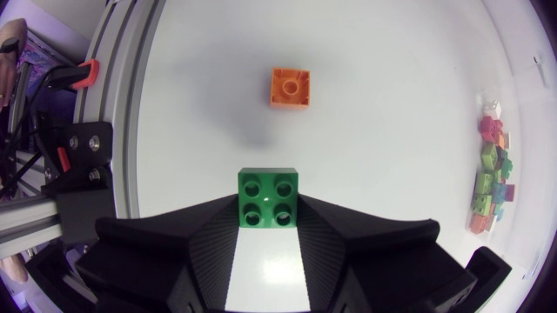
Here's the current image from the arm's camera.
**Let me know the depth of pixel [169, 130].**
about 17.4cm

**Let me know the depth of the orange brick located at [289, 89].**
about 15.8cm

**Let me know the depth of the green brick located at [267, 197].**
about 9.7cm

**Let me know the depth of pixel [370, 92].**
about 17.9cm

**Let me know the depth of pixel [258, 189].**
about 9.7cm

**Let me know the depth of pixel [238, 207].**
about 9.5cm

